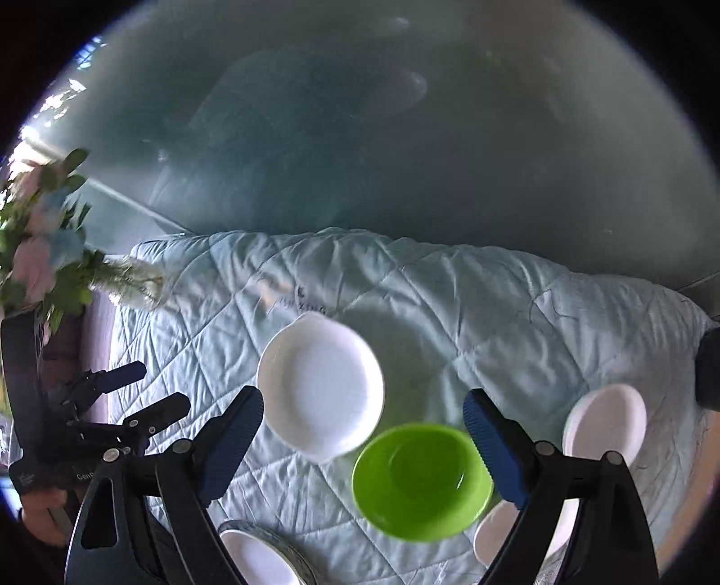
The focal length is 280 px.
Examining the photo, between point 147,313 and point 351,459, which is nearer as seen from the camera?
point 351,459

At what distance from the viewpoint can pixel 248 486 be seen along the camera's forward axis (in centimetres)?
29.0

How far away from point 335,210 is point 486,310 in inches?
8.71

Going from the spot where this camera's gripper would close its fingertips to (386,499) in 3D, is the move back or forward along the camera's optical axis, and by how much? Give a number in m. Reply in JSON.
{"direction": "forward", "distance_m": 0.076}

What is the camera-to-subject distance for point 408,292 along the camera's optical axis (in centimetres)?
27.9

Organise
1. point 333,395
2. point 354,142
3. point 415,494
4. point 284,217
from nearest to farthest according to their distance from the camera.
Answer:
point 415,494 → point 333,395 → point 354,142 → point 284,217

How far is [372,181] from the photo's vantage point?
332mm

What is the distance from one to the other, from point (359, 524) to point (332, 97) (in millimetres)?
501

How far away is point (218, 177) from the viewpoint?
0.39m

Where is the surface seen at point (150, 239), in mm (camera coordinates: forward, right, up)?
(453, -457, 155)

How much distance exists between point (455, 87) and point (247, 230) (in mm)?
342

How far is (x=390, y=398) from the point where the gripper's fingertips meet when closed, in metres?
0.15

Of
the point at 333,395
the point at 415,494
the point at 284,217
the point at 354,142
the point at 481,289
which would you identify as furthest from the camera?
the point at 284,217

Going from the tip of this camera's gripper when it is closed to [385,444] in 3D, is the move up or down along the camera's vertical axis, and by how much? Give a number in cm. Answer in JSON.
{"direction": "down", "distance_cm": 8.2}

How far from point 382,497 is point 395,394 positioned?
10.3cm

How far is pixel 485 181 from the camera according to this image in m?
0.29

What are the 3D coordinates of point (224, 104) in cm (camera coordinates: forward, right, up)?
(25.9, -18.5, 27.9)

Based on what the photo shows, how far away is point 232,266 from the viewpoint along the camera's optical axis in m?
0.35

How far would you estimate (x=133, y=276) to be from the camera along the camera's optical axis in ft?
1.13

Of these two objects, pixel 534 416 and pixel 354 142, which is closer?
pixel 534 416

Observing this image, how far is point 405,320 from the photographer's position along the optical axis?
10.94 inches

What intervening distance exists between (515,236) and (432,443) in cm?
24.6

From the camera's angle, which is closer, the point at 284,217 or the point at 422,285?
the point at 422,285

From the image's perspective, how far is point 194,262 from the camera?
37.1 centimetres

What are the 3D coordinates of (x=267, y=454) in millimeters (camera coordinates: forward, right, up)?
(291, -115, -174)

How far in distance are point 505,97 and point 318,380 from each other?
37.7 cm

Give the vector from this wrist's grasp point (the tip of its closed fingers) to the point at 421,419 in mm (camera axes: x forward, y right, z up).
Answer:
(127, 58, -71)
